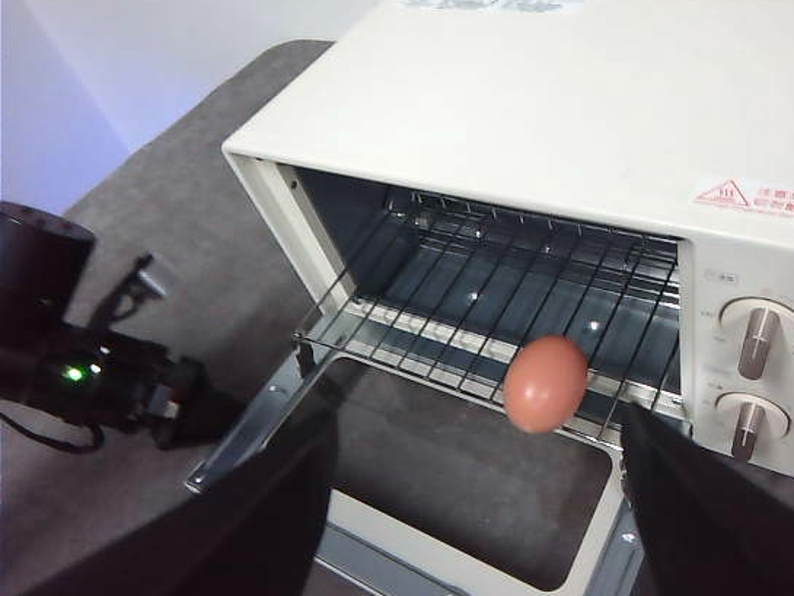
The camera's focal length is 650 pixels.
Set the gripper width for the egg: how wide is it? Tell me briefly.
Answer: The physical width of the egg comes out to 4.6cm.
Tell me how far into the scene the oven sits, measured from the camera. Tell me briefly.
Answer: The oven lies at roughly 36.9cm from the camera.
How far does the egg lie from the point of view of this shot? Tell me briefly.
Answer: The egg is at a depth of 36.9cm.
